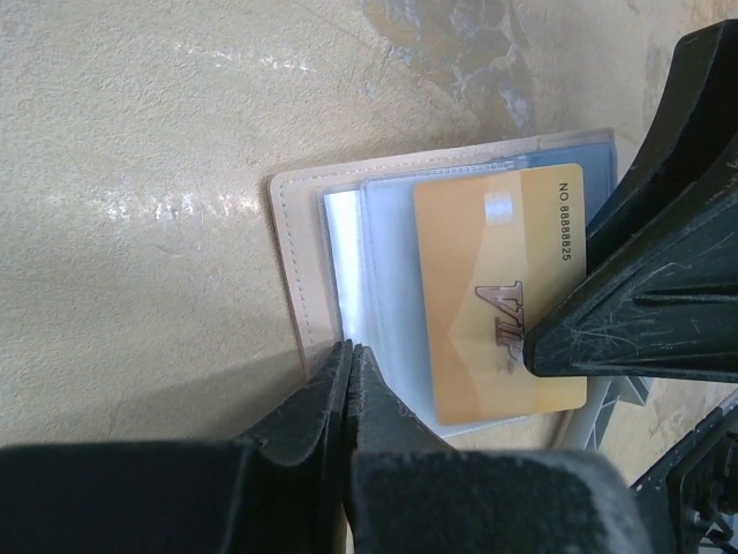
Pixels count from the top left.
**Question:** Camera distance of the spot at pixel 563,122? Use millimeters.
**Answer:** The spot at pixel 563,122 sits about 232 millimeters away.

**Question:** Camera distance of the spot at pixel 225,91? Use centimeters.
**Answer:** The camera is 12.6 centimeters from the spot at pixel 225,91.

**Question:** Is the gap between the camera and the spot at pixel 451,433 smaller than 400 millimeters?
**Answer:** Yes.

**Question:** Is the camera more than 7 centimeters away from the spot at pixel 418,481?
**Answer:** No.

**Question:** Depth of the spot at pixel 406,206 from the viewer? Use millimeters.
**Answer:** I'd estimate 149 millimeters.

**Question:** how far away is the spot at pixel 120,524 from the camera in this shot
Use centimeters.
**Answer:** 2.9 centimeters from the camera.

